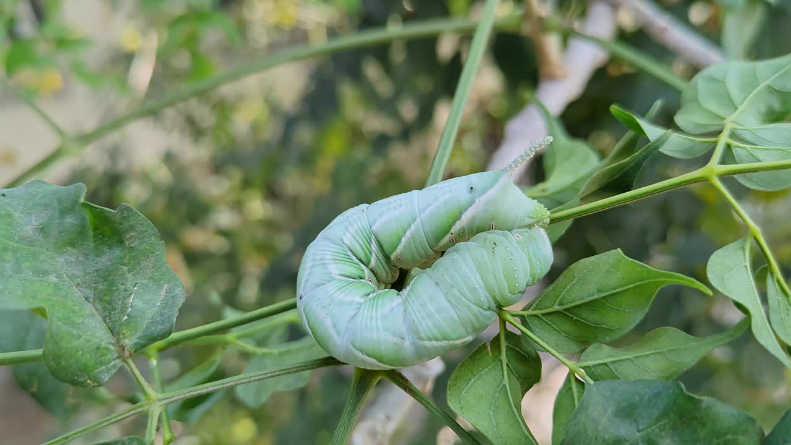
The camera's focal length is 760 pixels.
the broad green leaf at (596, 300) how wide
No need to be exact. about 16 mm
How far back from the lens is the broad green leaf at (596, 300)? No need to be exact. about 145 mm
